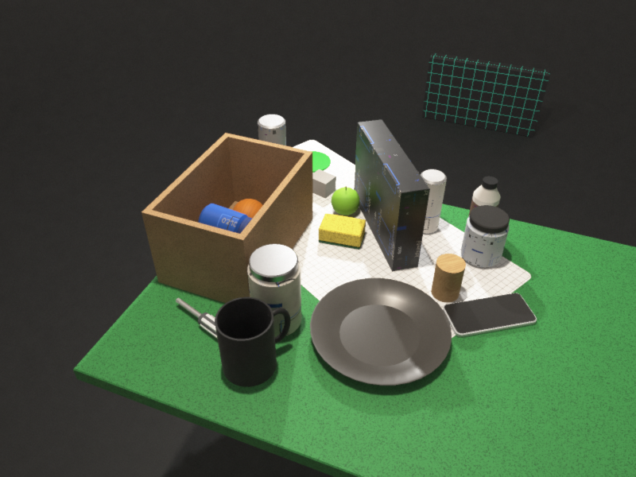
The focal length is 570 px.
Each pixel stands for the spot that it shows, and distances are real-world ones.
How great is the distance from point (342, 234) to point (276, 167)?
200 millimetres

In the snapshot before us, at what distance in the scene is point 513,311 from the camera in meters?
1.05

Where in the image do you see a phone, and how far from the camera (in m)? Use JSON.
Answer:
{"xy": [489, 314], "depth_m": 1.040}

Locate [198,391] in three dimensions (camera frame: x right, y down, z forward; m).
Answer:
(-0.192, 0.245, 0.922)

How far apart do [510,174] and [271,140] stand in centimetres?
162.4

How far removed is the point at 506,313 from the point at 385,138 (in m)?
0.41

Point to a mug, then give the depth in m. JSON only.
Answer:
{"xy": [250, 353], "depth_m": 0.877}

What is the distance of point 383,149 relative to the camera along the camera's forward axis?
113.0cm

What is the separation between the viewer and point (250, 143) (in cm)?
119.4

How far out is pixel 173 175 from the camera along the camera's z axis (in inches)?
103.40

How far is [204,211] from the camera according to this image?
41.96 inches

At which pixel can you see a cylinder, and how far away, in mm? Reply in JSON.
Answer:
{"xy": [447, 277], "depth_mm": 1035}

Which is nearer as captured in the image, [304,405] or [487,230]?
[304,405]

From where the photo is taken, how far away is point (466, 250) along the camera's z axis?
1143mm

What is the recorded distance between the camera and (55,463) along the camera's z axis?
1553 millimetres

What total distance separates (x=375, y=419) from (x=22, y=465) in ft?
3.79

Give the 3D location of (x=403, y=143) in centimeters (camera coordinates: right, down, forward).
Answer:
(42.4, -47.1, 285.0)

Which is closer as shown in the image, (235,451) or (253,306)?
(253,306)

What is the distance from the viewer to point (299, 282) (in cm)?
95.9

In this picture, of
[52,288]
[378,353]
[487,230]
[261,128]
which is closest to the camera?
[378,353]

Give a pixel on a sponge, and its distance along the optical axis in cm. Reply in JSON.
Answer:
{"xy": [342, 230], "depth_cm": 117.7}
